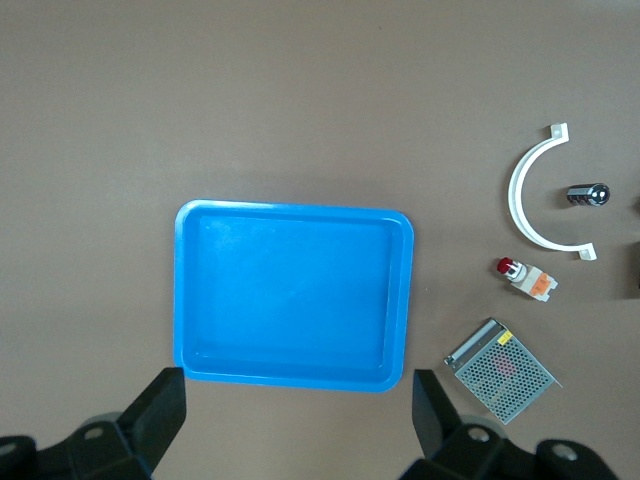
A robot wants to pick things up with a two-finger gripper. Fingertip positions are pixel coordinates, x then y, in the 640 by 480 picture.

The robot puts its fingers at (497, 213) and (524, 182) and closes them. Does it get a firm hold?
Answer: No

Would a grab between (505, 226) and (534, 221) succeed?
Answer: Yes

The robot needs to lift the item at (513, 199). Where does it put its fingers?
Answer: [[500, 212], [523, 205]]

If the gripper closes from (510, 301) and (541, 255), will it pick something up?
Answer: Yes

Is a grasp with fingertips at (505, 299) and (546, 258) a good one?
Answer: Yes

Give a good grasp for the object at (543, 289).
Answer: [[510, 292], [532, 259]]

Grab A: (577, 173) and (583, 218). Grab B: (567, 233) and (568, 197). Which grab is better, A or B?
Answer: A

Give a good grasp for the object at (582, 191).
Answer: [[583, 177], [583, 212]]

